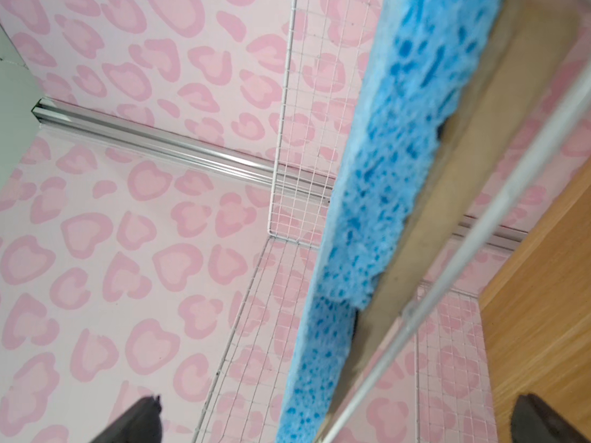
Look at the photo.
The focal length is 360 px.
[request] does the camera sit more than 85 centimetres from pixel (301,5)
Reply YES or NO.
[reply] NO
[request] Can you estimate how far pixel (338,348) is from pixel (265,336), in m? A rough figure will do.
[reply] approx 0.48 metres
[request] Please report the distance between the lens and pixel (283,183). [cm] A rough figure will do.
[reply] Roughly 64 centimetres.
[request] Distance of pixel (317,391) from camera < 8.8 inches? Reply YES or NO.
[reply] YES
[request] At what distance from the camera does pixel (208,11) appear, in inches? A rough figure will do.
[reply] Estimated at 17 inches.
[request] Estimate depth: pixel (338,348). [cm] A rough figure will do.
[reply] About 10 centimetres.
